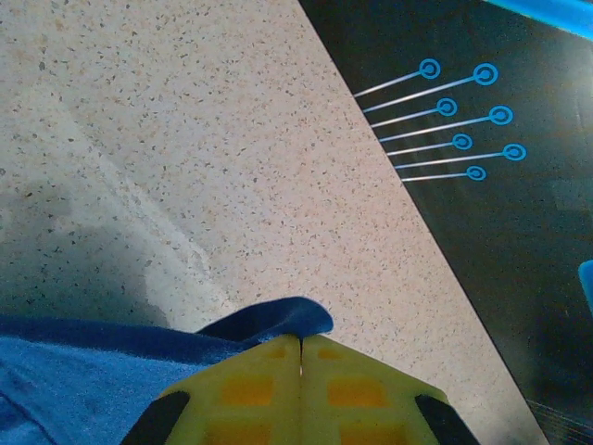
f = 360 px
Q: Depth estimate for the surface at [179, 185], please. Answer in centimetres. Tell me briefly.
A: Around 26.3 cm.
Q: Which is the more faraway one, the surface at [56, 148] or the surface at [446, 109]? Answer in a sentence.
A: The surface at [446, 109], it's more distant.
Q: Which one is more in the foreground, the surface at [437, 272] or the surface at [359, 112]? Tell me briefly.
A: Going with the surface at [359, 112].
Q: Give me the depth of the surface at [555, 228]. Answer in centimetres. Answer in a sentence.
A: The surface at [555, 228] sits about 33.0 cm away.
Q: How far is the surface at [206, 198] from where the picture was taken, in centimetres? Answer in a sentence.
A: I'd say 27.5 cm.
